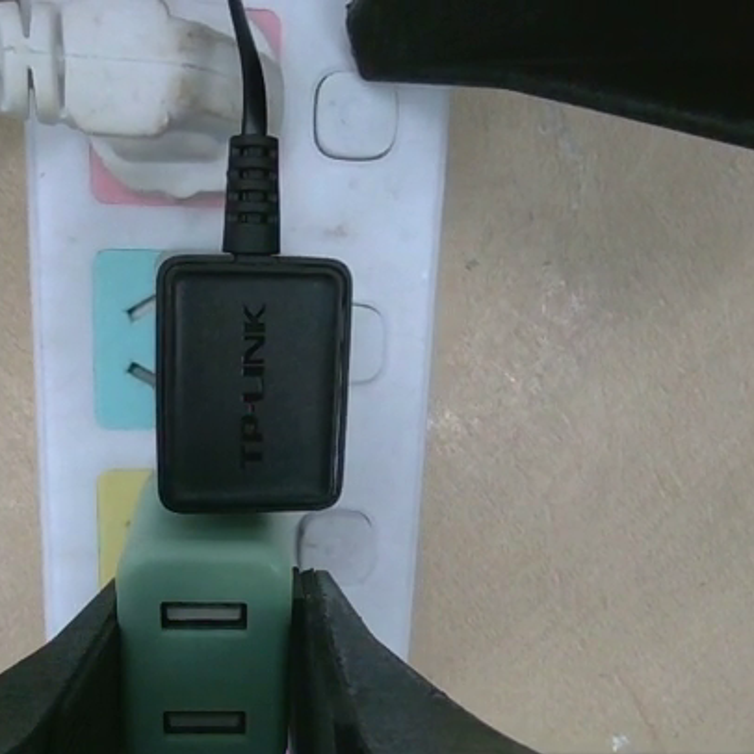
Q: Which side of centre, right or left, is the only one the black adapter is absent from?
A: Right
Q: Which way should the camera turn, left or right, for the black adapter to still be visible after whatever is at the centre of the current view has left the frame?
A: Left
